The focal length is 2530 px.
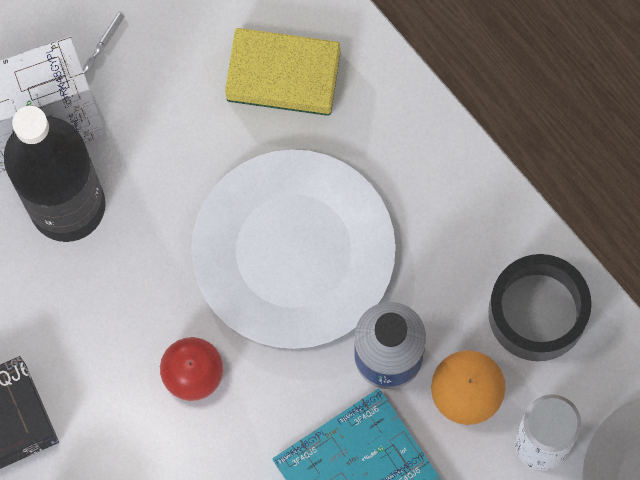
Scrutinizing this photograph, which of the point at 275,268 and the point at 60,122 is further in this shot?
the point at 275,268

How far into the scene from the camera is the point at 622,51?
126.65 inches

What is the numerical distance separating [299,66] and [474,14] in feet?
2.541

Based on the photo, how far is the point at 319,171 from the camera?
2.492 m

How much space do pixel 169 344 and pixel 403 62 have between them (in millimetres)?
367

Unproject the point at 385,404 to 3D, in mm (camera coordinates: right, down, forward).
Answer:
(63, 158, 2436)

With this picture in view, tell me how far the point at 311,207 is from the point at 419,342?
0.687ft

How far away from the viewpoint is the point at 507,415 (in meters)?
2.448

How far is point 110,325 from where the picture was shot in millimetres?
2473

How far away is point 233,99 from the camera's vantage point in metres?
2.510

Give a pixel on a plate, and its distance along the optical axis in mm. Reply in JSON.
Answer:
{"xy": [293, 248], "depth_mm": 2484}

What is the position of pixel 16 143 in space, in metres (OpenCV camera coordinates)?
(-0.274, -0.087, 2.282)

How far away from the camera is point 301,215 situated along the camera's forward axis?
2.491 meters

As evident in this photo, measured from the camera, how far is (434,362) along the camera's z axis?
246.1 centimetres

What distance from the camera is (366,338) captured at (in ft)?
7.730

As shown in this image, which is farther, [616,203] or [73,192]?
[616,203]

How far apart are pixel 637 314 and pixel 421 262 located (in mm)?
217
